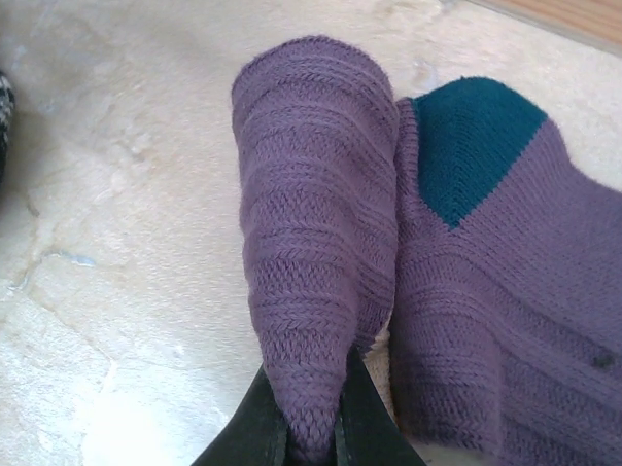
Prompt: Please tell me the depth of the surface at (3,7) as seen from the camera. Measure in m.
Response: Roughly 0.18 m.

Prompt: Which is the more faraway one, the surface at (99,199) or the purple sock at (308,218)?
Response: The surface at (99,199).

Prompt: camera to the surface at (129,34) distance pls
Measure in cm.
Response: Roughly 17 cm.

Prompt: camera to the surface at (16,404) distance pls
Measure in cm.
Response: Roughly 12 cm.

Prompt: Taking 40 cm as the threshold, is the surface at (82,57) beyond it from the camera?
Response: Nope.

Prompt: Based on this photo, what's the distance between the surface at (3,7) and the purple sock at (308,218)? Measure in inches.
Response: Roughly 8 in.

